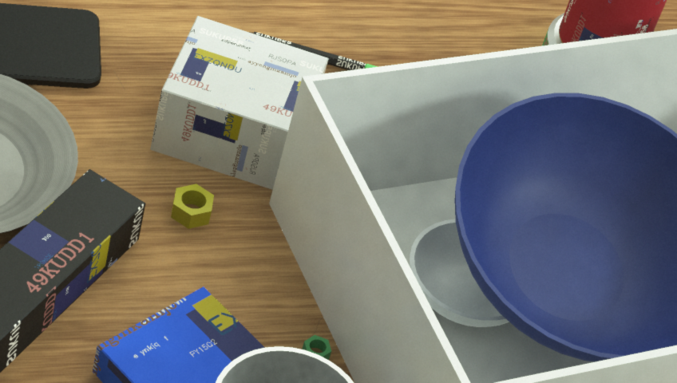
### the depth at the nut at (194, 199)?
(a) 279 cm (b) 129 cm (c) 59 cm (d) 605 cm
b

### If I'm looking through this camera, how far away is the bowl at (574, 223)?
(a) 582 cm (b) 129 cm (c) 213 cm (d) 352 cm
b

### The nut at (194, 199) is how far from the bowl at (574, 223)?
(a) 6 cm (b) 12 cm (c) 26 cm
c

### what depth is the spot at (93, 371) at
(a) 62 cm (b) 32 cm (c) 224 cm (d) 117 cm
d

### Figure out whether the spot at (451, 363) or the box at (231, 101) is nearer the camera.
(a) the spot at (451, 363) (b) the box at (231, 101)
a

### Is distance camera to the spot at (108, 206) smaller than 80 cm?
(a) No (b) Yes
a

